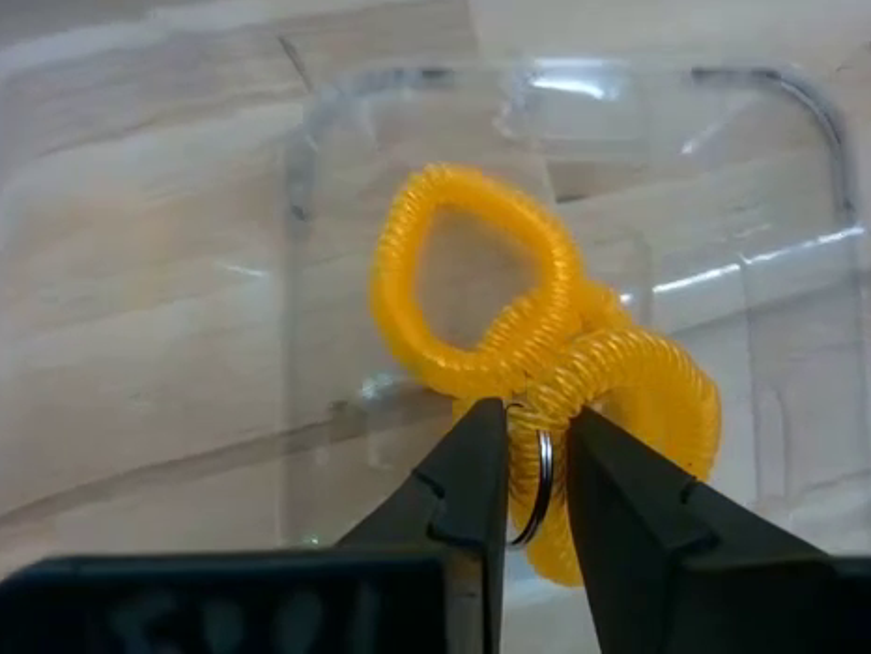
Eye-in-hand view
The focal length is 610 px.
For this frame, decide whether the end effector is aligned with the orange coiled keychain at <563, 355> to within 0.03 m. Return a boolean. True
